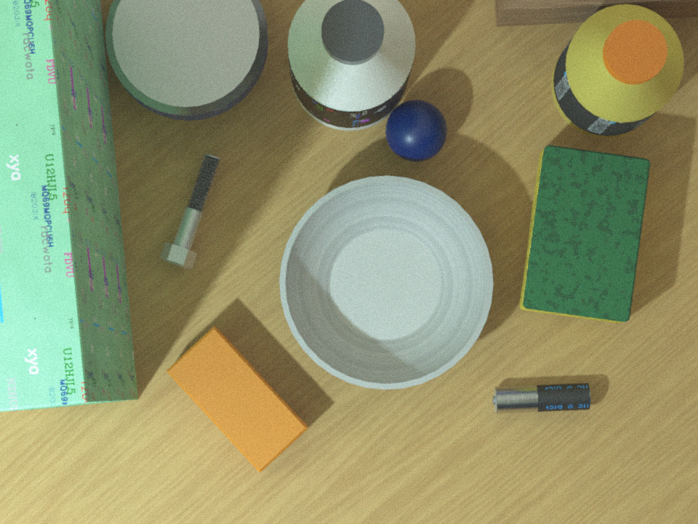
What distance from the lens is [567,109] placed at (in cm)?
136.7

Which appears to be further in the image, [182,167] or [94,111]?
[182,167]

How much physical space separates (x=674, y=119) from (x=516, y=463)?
0.20 m

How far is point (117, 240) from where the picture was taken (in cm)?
135.4

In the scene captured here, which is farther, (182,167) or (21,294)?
(182,167)

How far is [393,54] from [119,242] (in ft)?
0.64

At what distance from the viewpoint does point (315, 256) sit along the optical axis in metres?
1.38

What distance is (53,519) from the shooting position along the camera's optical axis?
4.555 feet

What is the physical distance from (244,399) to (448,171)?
0.543ft

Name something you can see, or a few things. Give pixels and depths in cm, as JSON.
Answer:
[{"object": "block", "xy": [237, 399], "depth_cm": 136.5}, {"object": "sponge", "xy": [584, 234], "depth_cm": 136.6}]

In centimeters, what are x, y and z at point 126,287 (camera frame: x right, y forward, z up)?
(-11.8, 138.3, -1.4)

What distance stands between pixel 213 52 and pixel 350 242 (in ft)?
0.41

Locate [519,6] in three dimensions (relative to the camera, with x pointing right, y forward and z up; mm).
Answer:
(88, 1342, 131)

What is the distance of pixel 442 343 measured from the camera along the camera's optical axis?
1.38 meters

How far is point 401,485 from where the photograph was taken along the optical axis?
1391 millimetres

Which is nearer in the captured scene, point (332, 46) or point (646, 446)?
point (332, 46)

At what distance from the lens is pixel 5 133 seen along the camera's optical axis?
3.601 ft

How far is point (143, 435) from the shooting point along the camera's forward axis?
139.1 cm
